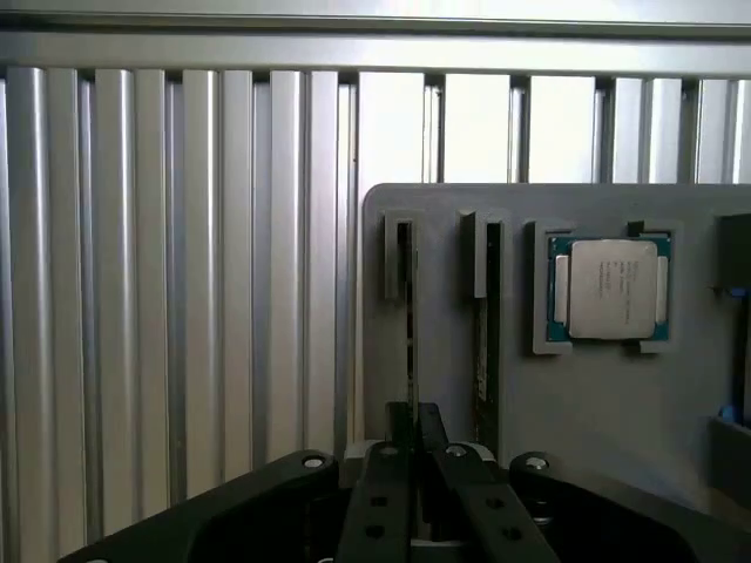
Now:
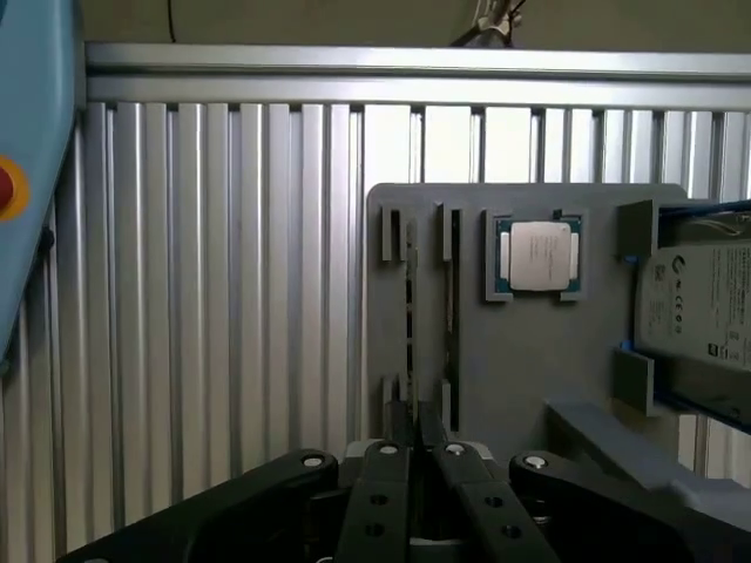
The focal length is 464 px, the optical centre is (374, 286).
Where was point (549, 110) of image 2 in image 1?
[621, 80]
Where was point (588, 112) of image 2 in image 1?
[676, 82]
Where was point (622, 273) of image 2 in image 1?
[723, 313]
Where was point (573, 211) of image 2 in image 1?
[660, 225]
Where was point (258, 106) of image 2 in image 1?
[209, 73]
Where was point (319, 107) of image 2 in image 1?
[295, 75]
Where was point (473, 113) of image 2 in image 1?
[513, 83]
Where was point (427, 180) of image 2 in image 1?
[448, 176]
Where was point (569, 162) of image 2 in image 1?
[648, 151]
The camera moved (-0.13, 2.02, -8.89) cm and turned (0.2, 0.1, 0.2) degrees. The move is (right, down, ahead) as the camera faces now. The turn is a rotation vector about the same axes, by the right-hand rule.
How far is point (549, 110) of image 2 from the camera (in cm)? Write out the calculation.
Match in image 1: (621, 80)
Lens distortion: small
With the camera's turn undone = (621, 80) rotated by (-0.2, -0.1, -0.2) degrees = (619, 81)
Shift in x = 619 - 549 = 70 px
Pixels from centre = 619 - 374 = 245 px
Depth = (focal length * move right - pixels from centre * move ahead) / shift = (464 * (-0.13) - 245 * (-8.89)) / 70 = (-60.32 - (-2178.05)) / 70 = 2117.73 / 70 = 30.3 cm
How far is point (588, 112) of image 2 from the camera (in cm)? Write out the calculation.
Match in image 1: (676, 82)
Lens distortion: small
With the camera's turn undone = (676, 82) rotated by (-0.2, -0.1, -0.2) degrees = (674, 83)
Shift in x = 674 - 588 = 86 px
Pixels from centre = 674 - 374 = 300 px
Depth = (focal length * move right - pixels from centre * move ahead) / shift = (464 * (-0.13) - 300 * (-8.89)) / 86 = (-60.32 - (-2667)) / 86 = 2606.68 / 86 = 30.3 cm
